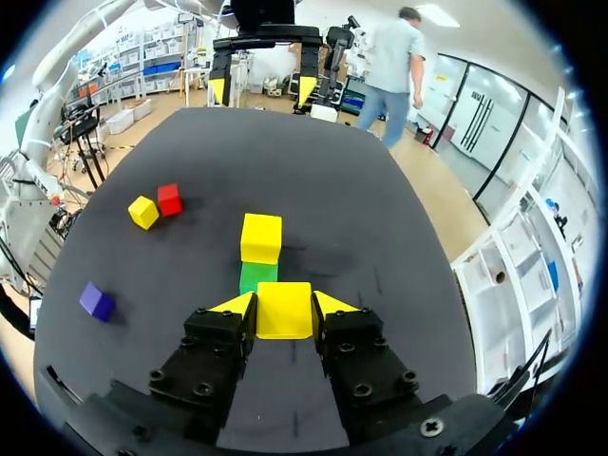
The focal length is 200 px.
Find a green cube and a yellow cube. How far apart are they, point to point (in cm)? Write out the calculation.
Green cube: at (254, 273), depth: about 15.9 cm
Yellow cube: at (262, 230), depth: about 15.4 cm
Offset across the image: about 3.6 cm
Depth offset = 15.9 - 15.4 = 0.5 cm
Straight-line distance = sqrt(offset across the image^2 + depth offset^2) = sqrt(3.6^2 + 0.5^2) = 3.6 cm
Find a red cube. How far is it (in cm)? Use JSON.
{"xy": [169, 201], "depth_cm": 23.7}
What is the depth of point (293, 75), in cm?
282.1
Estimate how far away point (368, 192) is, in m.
0.367
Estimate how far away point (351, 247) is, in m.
0.273
